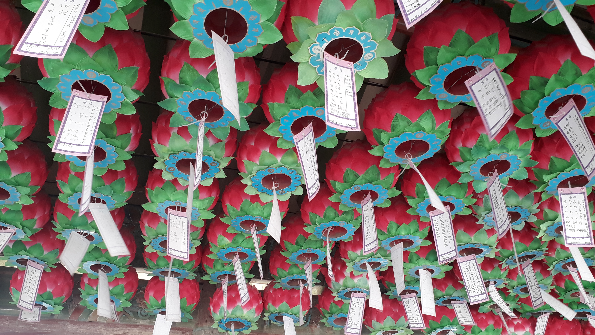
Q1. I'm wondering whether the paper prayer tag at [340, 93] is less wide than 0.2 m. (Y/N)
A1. Y

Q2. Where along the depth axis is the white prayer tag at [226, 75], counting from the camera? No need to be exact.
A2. approximately 1.2 m

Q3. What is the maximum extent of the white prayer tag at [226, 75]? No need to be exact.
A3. approximately 0.2 m

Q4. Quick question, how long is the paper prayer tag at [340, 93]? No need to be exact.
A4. approximately 0.2 m

